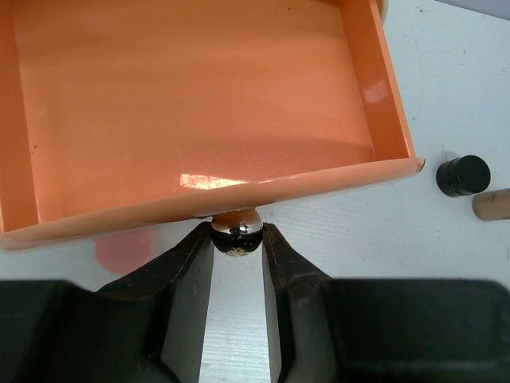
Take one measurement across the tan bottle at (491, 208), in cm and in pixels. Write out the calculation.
Physical size ≈ 3.4 cm
Edges: (490, 191), (493, 220)
Size in the image = sqrt((493 - 490)^2 + (220 - 191)^2) = 29 px
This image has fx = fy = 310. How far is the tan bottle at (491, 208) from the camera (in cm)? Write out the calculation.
Distance = focal length * physical size / size in the image = 310 * 3.4 / 29 = 36.3 cm
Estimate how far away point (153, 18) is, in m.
0.166
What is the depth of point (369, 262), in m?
0.355
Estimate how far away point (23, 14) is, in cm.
15.3
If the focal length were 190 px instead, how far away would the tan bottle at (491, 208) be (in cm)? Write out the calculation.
Distance = focal length * physical size / size in the image = 190 * 3.4 / 29 = 22.3 cm
